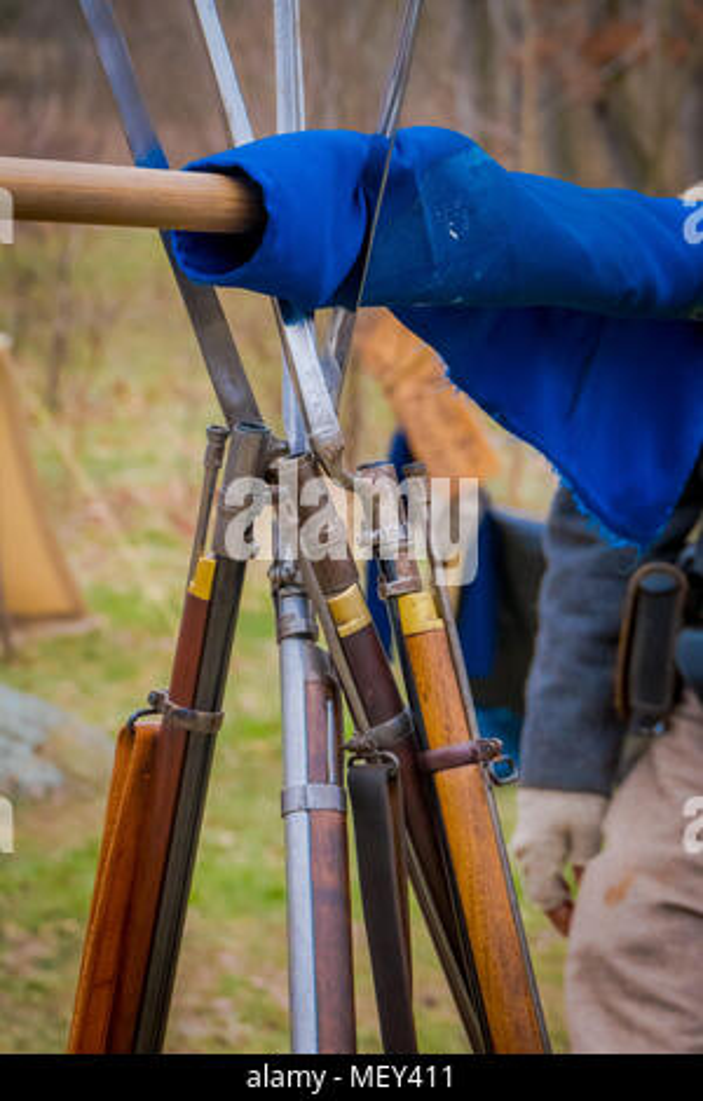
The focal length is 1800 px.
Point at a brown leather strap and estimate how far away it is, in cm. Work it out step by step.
Pixel: (385, 896)
Opposite edges: (373, 762), (399, 1052)
Size in pixels = sqrt((399 - 373)**2 + (1052 - 762)**2) = 291 px
Real size ~ 16.1 cm
Depth = focal length * real size / size in pixels = 1800 * 16.1 / 291 = 99.6 cm
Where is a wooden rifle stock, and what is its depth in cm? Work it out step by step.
Pixel: (132, 863)
Opposite edges: (94, 1050), (188, 591)
Size in pixels = sqrt((188 - 94)**2 + (1050 - 591)**2) = 469 px
Real size ~ 28.6 cm
Depth = focal length * real size / size in pixels = 1800 * 28.6 / 469 = 109.8 cm
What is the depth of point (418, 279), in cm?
104.2
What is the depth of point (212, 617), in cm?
108.9
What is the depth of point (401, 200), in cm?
102.6
